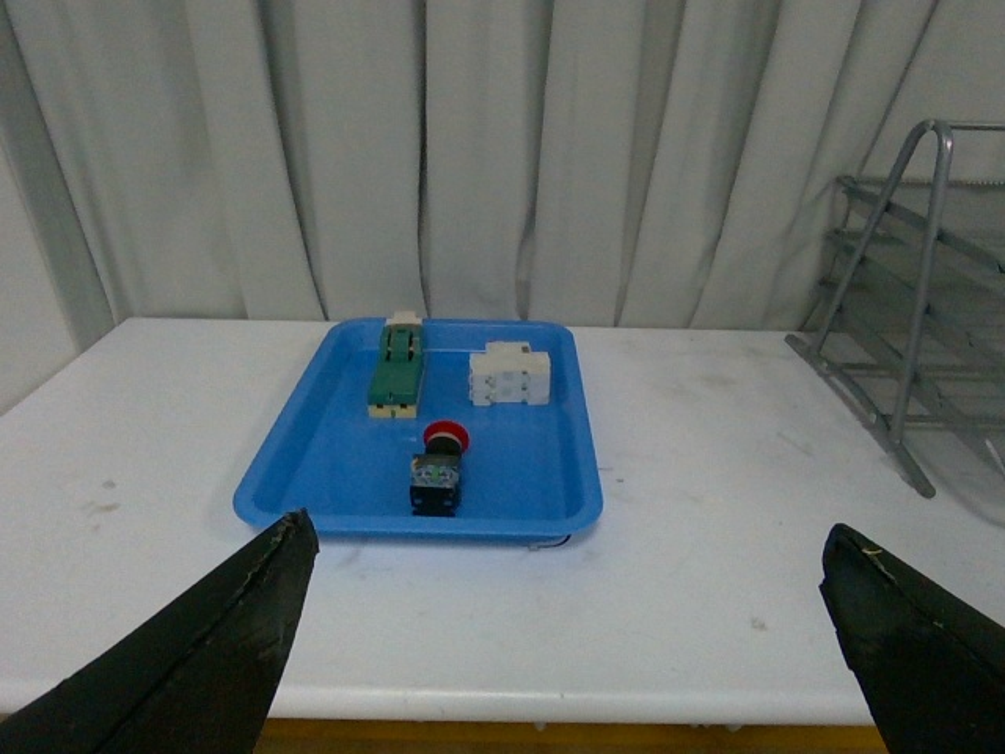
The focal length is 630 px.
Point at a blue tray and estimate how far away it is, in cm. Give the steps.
Location: (314, 472)
Endpoints: (276, 420), (592, 438)
Apparent size = √((592 - 276)² + (438 - 420)²) = 317 px
Real size ≈ 26.5 cm
Depth = focal length · real size / apparent size = 630 · 26.5 / 317 = 52.7 cm
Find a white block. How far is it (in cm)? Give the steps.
Location: (512, 377)
Endpoints: (470, 373), (550, 373)
Apparent size = 550 - 470 = 80 px
Real size ≈ 7.6 cm
Depth = focal length · real size / apparent size = 630 · 7.6 / 80 = 59.9 cm
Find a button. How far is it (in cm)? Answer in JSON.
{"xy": [440, 468], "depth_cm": 47.6}
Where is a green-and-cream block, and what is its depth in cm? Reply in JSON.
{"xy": [396, 366], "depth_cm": 62.4}
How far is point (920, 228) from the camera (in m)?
0.513
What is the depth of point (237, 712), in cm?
7.9
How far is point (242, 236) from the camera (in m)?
0.679
